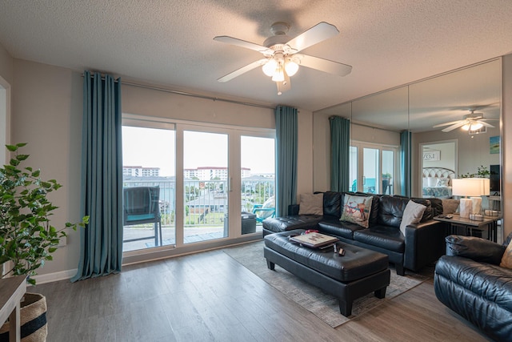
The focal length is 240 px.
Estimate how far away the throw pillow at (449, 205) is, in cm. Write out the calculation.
Edges: (442, 203), (459, 203)
Actual span ≈ 23.6 cm
Span in the image = 459 − 442 = 17 px
Distance = focal length × actual span ÷ span in the image = 240 × 23.6 ÷ 17 = 333.2 cm
